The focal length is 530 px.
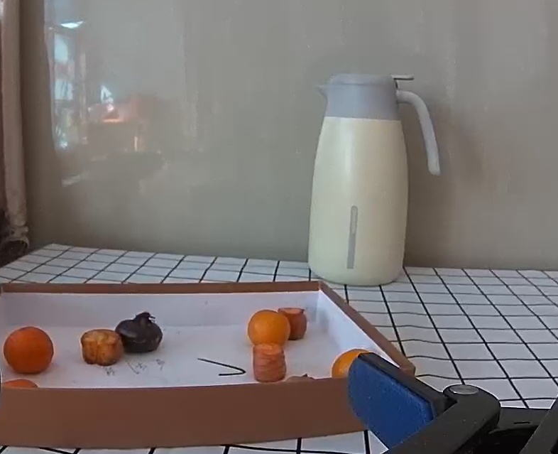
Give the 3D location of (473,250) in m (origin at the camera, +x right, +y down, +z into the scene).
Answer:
(0.313, 0.036, 0.810)

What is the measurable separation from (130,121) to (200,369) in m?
0.51

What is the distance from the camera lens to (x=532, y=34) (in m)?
0.74

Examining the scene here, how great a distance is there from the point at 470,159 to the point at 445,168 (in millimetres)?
44

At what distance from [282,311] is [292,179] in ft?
1.12

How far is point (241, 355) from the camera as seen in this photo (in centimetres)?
46.5

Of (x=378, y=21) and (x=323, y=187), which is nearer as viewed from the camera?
(x=323, y=187)

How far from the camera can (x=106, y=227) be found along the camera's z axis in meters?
0.85

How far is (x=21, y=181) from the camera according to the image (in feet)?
2.67

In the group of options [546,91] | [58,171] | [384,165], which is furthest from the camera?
[58,171]

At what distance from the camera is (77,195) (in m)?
0.84

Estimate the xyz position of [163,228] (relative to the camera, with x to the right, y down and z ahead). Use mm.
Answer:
(-184, 2, 841)

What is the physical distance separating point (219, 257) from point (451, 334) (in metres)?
0.39

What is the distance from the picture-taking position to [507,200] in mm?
794

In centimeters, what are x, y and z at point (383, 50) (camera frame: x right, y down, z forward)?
(16.6, -26.3, 77.0)

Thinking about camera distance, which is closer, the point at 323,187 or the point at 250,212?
the point at 323,187

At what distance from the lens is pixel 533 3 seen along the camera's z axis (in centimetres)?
73.5

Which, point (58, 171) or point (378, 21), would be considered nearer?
point (378, 21)

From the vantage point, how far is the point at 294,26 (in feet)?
2.54

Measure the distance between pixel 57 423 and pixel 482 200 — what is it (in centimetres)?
69.7

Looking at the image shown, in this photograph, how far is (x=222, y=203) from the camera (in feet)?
2.72

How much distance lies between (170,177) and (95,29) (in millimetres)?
277

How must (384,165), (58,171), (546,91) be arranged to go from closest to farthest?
(384,165) < (546,91) < (58,171)
